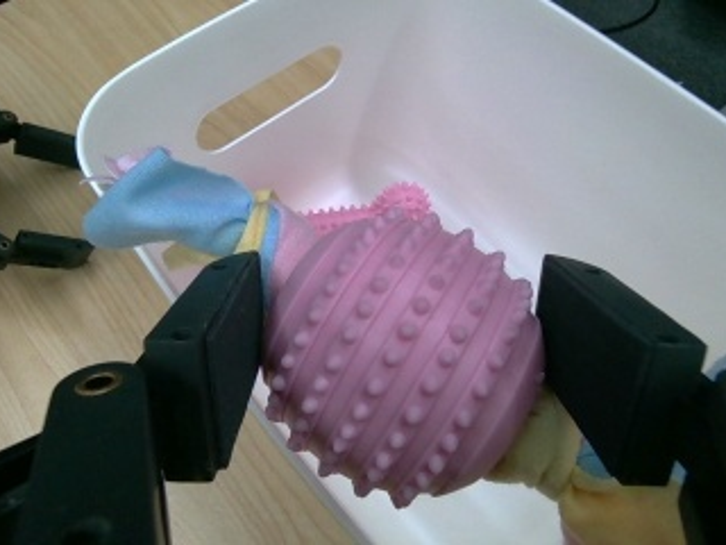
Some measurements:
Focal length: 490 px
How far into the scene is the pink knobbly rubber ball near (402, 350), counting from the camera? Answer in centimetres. around 8.5 centimetres
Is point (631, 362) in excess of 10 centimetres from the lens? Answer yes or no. no
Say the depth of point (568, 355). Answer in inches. around 3.5 inches
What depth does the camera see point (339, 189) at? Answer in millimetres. around 319 millimetres
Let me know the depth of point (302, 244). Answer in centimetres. around 11.1 centimetres
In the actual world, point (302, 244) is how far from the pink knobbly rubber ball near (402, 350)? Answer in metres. around 0.038 metres
